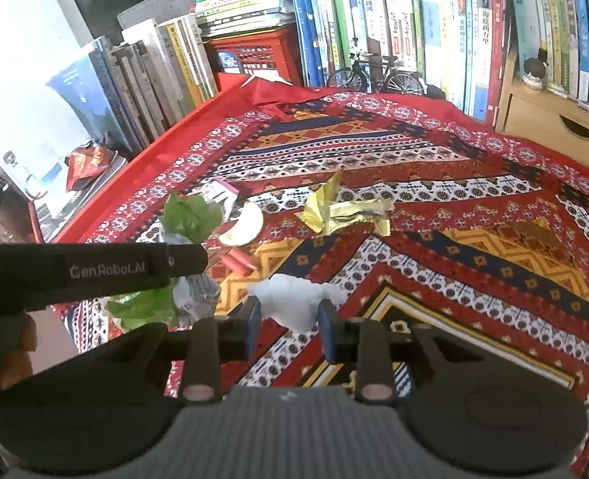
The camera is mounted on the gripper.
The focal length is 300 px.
Operator: Say which is more distant from the camera: the surface at (347, 315) or the peel at pixel (245, 226).
Robot: the peel at pixel (245, 226)
Operator: Of the white tissue at pixel (292, 298) and the gold wrapper at pixel (349, 212), which one is farther from the camera?
Robot: the gold wrapper
Operator: If you measured from the camera, would the surface at (251, 1) or the surface at (441, 360) be closer?
Robot: the surface at (441, 360)
Operator: Distance from camera to the surface at (275, 95): does it exceed 30 cm?
Robot: yes
Operator: Is it the surface at (295, 171) or the surface at (293, 375) that's farther from the camera?
Robot: the surface at (295, 171)
Operator: Range to the surface at (313, 184)?
Robot: 37.5 cm
